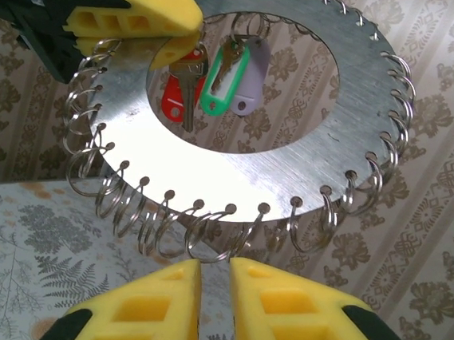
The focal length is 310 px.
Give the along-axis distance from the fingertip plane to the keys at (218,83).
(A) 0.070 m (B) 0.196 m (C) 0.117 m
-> (C) 0.117 m
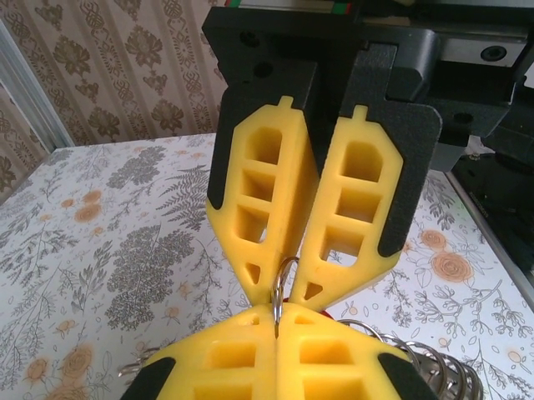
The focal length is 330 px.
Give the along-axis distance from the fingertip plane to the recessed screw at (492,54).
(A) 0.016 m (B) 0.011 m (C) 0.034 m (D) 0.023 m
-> (C) 0.034 m
